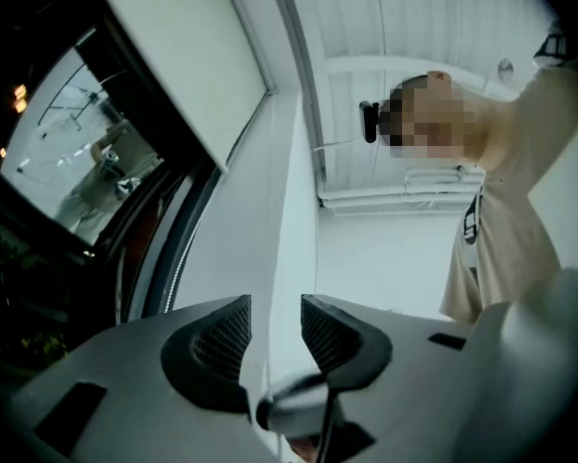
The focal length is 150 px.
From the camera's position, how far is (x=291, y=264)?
14.30 inches

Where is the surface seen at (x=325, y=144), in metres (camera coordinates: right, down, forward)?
(0.349, -0.809, 1.284)

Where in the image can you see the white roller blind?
[182,45]

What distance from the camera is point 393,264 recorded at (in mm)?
1602

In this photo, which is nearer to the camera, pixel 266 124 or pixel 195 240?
pixel 195 240

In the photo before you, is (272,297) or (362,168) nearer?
(272,297)

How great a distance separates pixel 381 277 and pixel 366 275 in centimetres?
17.7

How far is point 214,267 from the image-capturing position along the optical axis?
0.291 meters

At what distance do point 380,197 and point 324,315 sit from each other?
189.5cm

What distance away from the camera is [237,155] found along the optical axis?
480 mm

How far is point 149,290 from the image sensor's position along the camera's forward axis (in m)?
0.248

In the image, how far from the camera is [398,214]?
185.2cm

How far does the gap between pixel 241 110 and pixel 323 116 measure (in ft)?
2.750

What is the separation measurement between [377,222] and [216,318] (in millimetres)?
2170

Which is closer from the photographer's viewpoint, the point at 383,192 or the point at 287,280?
the point at 287,280

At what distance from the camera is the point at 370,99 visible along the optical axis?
99.0 centimetres

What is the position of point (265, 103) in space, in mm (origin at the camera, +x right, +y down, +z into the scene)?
(-124, -749, 712)

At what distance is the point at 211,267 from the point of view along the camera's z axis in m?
0.293
